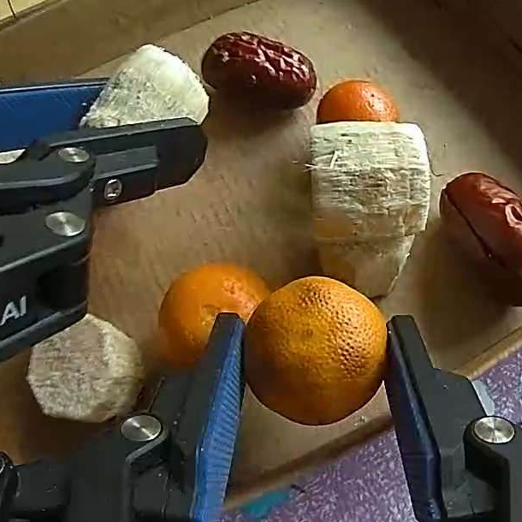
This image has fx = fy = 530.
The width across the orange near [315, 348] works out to 3.1cm.
